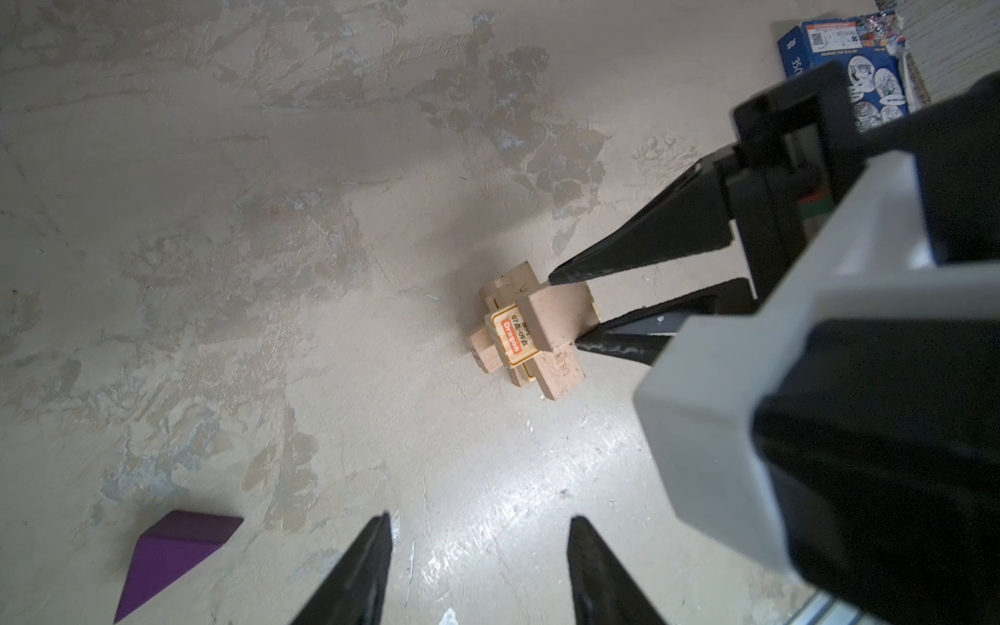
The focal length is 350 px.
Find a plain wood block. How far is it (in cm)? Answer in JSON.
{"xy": [557, 307], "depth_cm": 16.9}
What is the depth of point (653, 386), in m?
0.07
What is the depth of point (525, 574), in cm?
25.9
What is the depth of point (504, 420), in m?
0.27
